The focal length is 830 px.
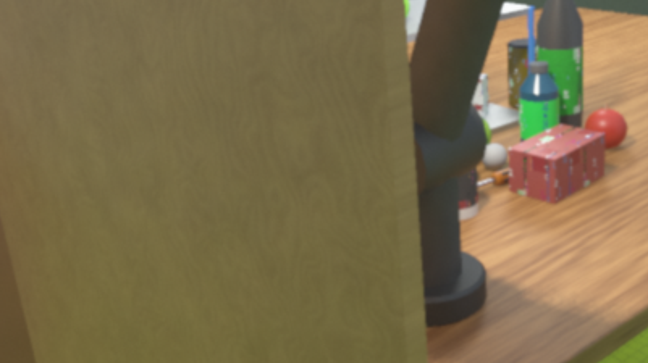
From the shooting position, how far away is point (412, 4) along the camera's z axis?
57.83 inches

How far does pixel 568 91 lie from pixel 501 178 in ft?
0.805

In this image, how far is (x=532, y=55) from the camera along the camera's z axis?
1.384 m

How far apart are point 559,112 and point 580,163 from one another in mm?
222

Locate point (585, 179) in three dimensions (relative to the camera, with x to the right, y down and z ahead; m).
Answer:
(0.371, -0.001, 1.144)

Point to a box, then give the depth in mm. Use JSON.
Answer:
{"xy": [556, 163], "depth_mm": 1084}

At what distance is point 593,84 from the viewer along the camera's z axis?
5.275ft

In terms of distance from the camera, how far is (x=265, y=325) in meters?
0.818

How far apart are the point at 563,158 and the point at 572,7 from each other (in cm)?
31.9

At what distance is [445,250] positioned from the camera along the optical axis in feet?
2.806

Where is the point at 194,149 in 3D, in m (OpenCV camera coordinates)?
(-0.126, -0.032, 0.835)

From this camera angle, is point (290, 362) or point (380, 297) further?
point (290, 362)

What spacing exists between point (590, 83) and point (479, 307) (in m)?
0.900

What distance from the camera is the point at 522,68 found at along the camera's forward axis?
57.85 inches

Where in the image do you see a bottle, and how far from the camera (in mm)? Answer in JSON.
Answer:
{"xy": [563, 42], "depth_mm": 1282}

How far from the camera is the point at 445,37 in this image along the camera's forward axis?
73.5cm

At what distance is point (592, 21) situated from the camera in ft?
7.057
